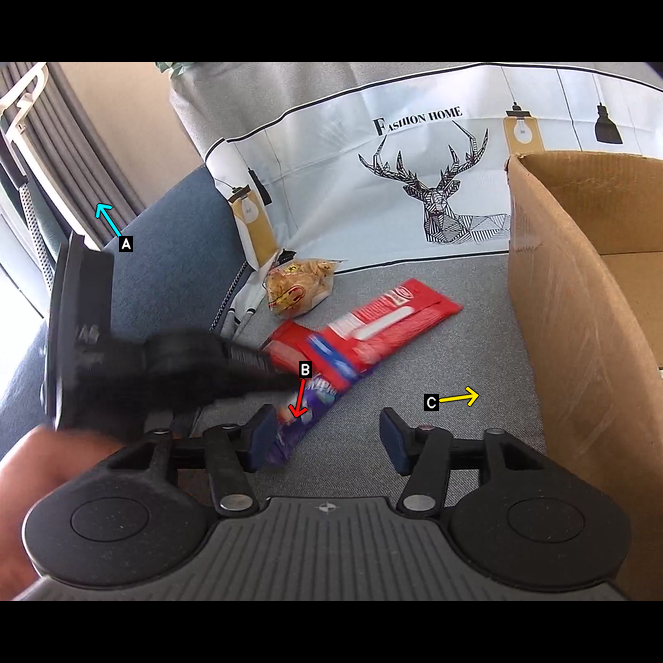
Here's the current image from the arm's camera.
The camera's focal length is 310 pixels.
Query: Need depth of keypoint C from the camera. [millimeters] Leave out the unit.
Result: 207
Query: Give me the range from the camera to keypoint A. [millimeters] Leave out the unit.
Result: 594
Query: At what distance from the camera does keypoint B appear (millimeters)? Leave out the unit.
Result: 227
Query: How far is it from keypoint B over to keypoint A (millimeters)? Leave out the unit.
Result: 798
